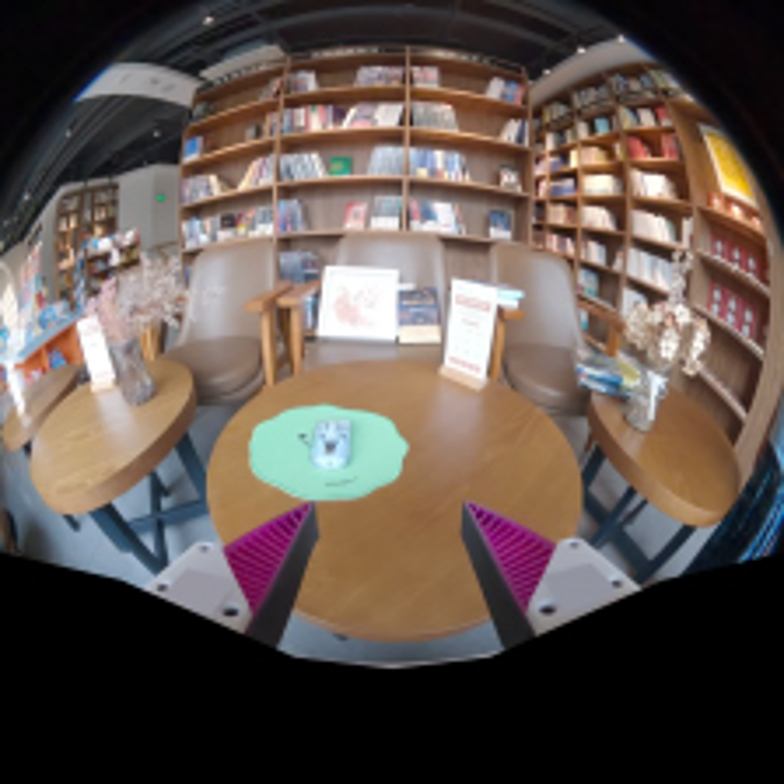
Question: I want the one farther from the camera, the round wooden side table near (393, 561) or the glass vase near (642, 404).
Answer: The glass vase is further away.

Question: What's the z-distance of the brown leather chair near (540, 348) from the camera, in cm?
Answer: Roughly 116.7 cm.

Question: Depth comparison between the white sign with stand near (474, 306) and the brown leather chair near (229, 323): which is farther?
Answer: the brown leather chair

